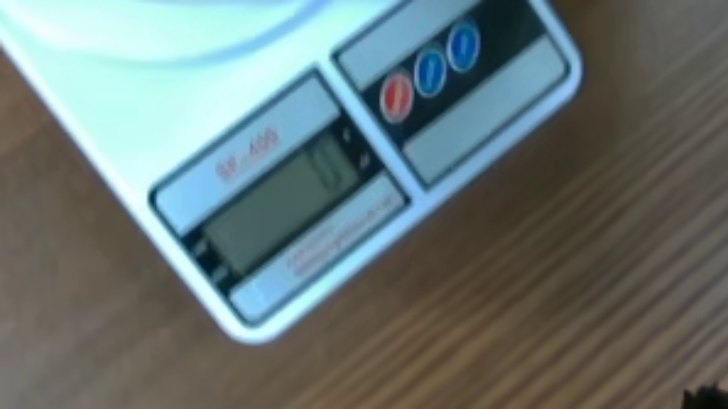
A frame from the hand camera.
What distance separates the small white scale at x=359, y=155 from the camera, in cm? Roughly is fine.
26 centimeters

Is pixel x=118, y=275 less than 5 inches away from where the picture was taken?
nope

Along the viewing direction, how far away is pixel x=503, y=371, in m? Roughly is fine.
0.29 meters

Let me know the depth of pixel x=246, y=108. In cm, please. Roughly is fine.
25 centimeters

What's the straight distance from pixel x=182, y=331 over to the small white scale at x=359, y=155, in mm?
83 millimeters

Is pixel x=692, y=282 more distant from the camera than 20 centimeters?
yep

